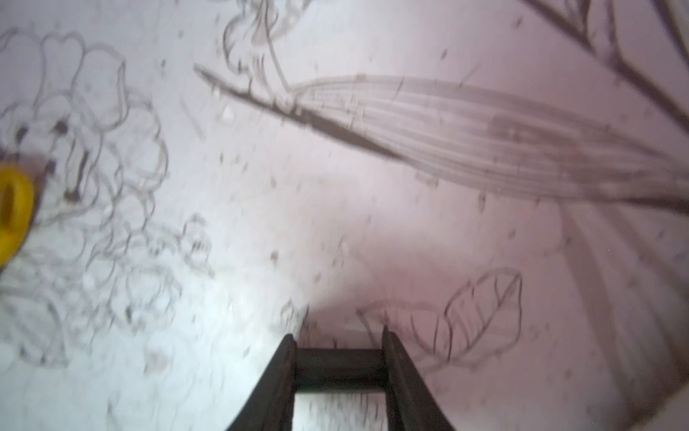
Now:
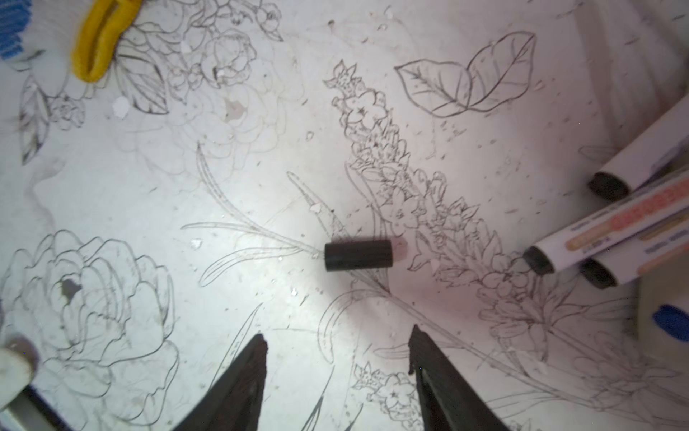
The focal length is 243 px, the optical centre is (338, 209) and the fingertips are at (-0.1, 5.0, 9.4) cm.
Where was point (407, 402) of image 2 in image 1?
out of view
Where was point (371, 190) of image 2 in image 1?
out of view
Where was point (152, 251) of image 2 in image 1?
out of view
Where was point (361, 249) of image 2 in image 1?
out of view
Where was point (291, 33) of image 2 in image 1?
[225, 267]
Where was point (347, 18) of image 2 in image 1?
[293, 251]
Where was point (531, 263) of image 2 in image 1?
out of view
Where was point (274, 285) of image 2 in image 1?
out of view
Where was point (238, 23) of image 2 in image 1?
[157, 254]
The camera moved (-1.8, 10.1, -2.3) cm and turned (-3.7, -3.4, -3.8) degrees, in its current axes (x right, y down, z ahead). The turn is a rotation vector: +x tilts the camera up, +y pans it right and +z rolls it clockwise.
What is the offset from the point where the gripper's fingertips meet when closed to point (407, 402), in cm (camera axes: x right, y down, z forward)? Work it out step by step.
In image 1: out of view, so can't triangulate
Depth by eye ≈ 13.4 cm
Right of the camera ≈ 3.9 cm
Down from the camera ≈ 10.0 cm
From the fingertips = (right, down, depth) − fingertips = (3.9, 10.0, 13.4) − (-0.1, 5.0, 9.4) = (4.0, 5.0, 4.0) cm
Between the fingers? no
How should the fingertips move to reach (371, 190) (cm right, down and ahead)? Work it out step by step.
In image 1: out of view, so can't triangulate
Depth by eye ≈ 12.9 cm
Right of the camera = (x − centre x) × depth ÷ focal length = (371 − 338) × 12.9 ÷ 243 = 1.8 cm
Down from the camera = (y − centre y) × depth ÷ focal length = (190 − 209) × 12.9 ÷ 243 = -1.0 cm
From the fingertips = (right, down, depth) − fingertips = (1.8, -1.0, 12.9) − (-0.1, 5.0, 9.4) = (1.9, -6.0, 3.5) cm
Between the fingers? no
